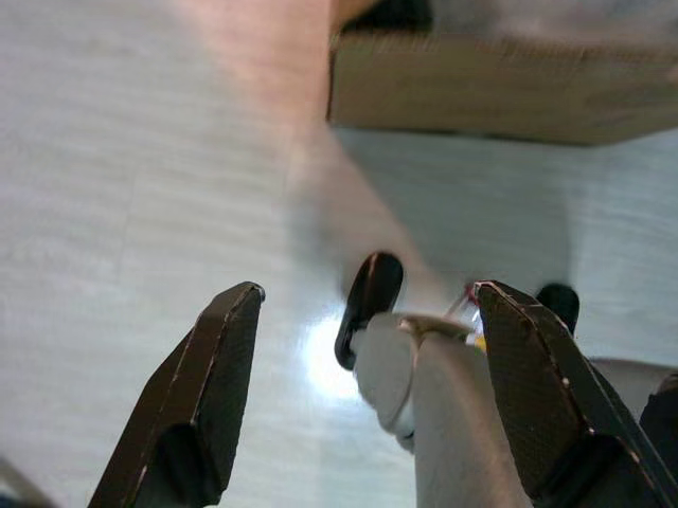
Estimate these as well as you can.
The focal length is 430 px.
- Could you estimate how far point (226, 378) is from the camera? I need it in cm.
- 8.2 centimeters or so.
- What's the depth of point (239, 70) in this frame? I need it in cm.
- Depth: 59.5 centimeters.
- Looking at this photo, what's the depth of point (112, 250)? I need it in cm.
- 60.7 centimeters from the camera.
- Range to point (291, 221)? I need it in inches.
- That's 24.2 inches.
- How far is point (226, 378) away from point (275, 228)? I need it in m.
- Close to 0.541 meters.
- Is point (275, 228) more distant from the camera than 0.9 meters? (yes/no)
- No.
